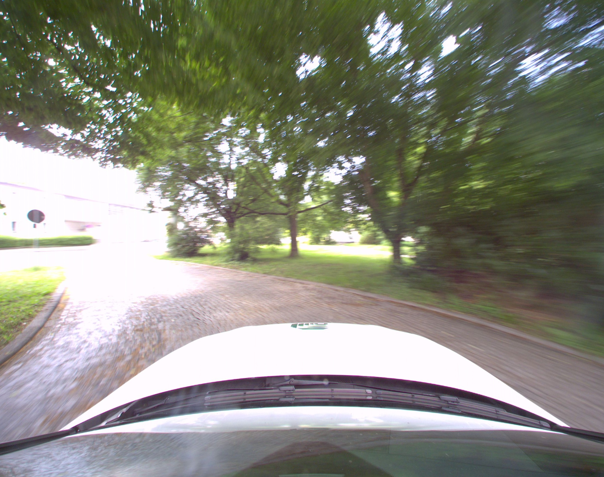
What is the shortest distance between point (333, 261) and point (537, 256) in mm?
9363

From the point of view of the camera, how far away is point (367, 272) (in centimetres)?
887

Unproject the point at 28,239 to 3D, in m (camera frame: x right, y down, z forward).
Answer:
(-35.45, 0.25, 28.80)

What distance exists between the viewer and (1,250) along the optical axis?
22.3 meters

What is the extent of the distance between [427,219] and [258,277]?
5.97 meters

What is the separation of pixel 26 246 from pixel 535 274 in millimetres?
41678

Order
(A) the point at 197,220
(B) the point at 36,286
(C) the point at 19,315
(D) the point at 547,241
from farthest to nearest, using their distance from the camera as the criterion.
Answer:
(A) the point at 197,220 → (B) the point at 36,286 → (C) the point at 19,315 → (D) the point at 547,241

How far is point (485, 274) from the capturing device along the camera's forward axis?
4503 mm

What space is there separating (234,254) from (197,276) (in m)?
3.71

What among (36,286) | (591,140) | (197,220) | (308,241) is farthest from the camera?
(308,241)

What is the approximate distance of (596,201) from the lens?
126 inches

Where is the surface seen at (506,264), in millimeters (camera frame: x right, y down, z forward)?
(3697, 493, 4174)

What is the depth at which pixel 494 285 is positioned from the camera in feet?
13.9

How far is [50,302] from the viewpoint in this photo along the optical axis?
5434mm

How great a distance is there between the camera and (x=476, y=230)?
489 cm

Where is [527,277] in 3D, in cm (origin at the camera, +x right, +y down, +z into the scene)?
(385, 70, 392)

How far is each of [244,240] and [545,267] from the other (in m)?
11.9

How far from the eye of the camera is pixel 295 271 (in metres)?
9.17

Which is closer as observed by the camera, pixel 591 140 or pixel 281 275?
pixel 591 140

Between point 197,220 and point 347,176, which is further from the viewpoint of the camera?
point 197,220

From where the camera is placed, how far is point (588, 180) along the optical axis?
297 centimetres

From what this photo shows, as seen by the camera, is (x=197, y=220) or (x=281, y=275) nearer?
(x=281, y=275)

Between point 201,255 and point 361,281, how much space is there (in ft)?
43.8
